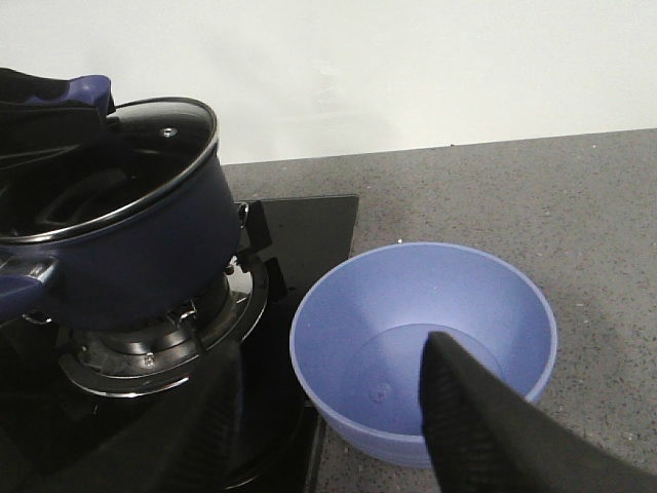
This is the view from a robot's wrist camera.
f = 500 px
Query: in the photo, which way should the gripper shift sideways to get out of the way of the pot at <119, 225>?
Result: right
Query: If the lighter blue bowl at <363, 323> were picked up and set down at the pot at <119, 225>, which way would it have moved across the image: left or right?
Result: left
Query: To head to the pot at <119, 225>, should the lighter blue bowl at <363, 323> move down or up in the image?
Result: up
